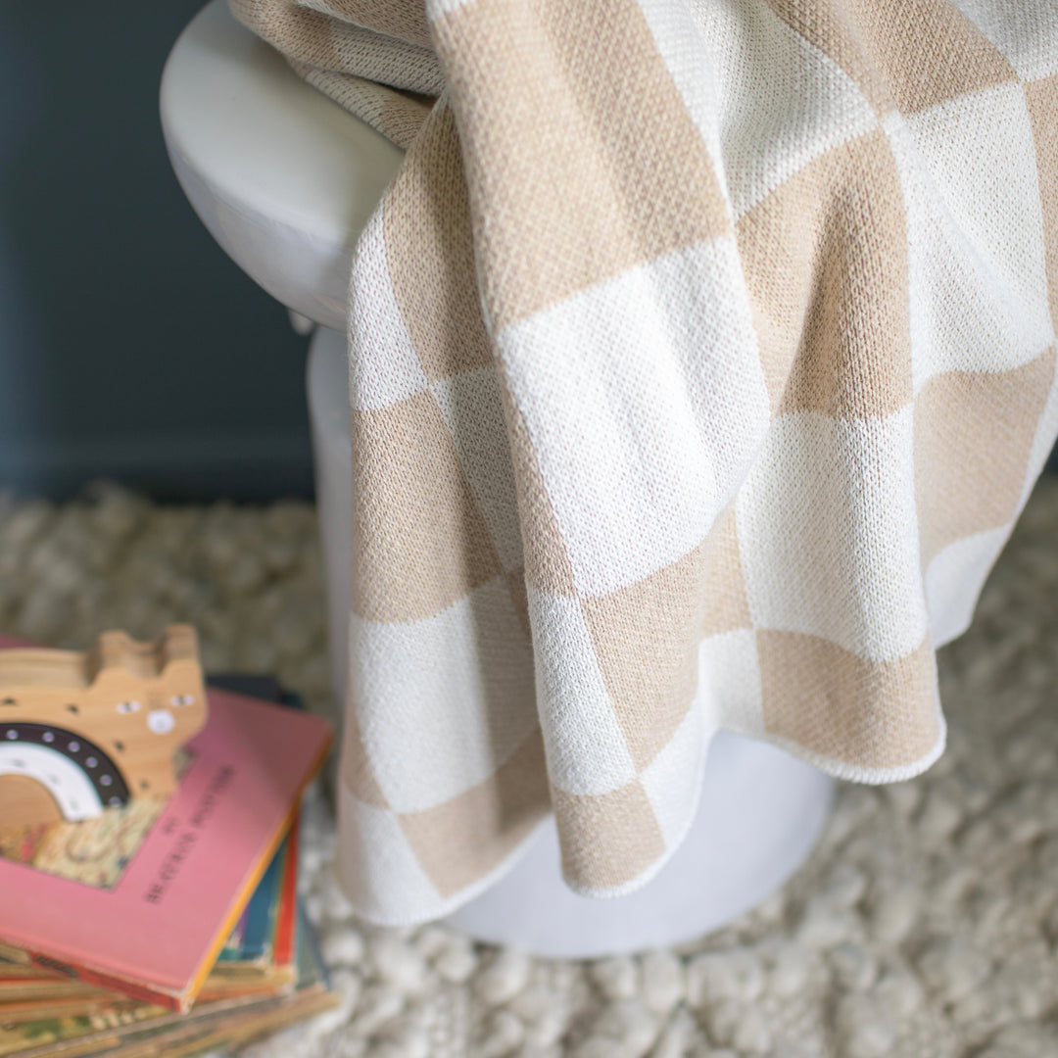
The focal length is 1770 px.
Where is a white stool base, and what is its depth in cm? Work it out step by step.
Pixel: (532, 894)
Edge pixels: (308, 382), (727, 920)
Size in the image = sqrt((727 - 308)^2 + (920 - 382)^2) = 682 px
True size ≈ 36.0 cm
Distance from the camera = focal length * true size / size in the image = 1770 * 36.0 / 682 = 93.4 cm
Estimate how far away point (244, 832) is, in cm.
89.9
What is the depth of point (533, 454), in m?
0.646
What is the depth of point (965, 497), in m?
0.782
